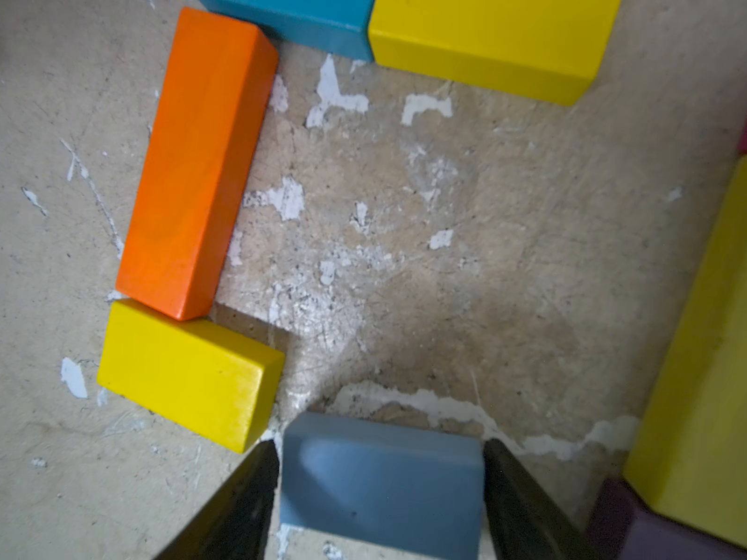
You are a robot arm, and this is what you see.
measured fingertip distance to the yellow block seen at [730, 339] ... 3.7 inches
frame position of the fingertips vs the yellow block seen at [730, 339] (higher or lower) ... lower
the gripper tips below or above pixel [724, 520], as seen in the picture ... above
